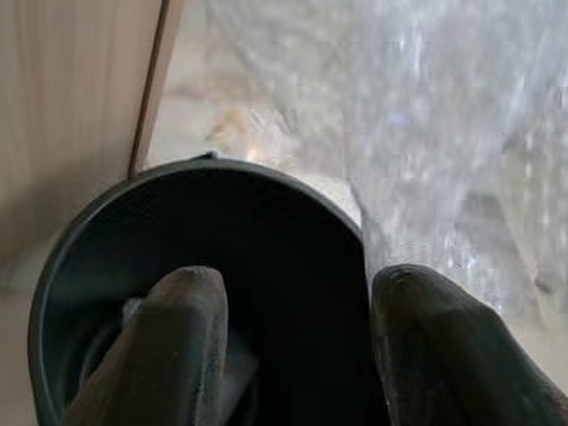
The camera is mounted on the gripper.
what's the real distance the spot at (252,422) to the spot at (415,350)
Roughly is fine. Write numbers in words.
fifty-seven centimetres

Let me know the depth of the spot at (415,350). Roughly is fine. Write numbers in words.
eight centimetres

How far does the camera sit from the spot at (53,43)? Roughly is fine. Write numbers in words.
thirty-four centimetres

How far from the spot at (435,357) is the spot at (53,43)? Roughly is fine. Write numbers in words.
thirty-four centimetres

What's the camera's distance to the spot at (129,95)? Roughly is fine. Write numbers in words.
forty-seven centimetres

How far back from the lens is the spot at (97,158)? Roughly is fine. Write numbers in words.
fifty-three centimetres

Could you work out the distance between the spot at (399,409) and the spot at (129,95)? Roughly is fine. Write numbers in words.
forty-three centimetres

